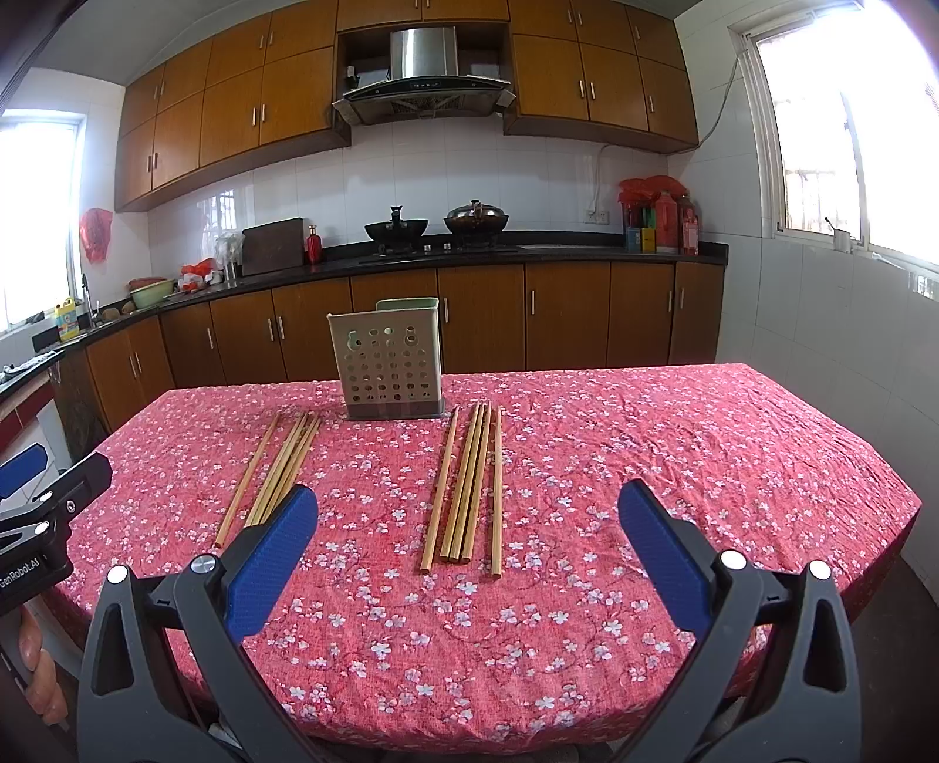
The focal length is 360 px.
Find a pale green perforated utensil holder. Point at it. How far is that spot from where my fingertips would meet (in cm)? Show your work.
Where the fingertips would meet: pixel (472, 481), depth ≈ 12.9 cm
Pale green perforated utensil holder: pixel (391, 364), depth ≈ 43.6 cm
Ahead = object depth − fingertip depth = 43.6 − 12.9 = 30.7 cm
Right of the fingertips ≈ -9.6 cm
Down from the fingertips ≈ -5.7 cm
Straight-line distance = √(ahead² + right² + down²) = √(30.7² + (-9.6)² + (-5.7)²) = 32.7 cm
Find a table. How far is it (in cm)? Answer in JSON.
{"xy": [705, 446], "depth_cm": 35.8}
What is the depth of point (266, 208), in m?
1.777
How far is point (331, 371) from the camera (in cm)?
161.0
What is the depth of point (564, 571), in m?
0.233
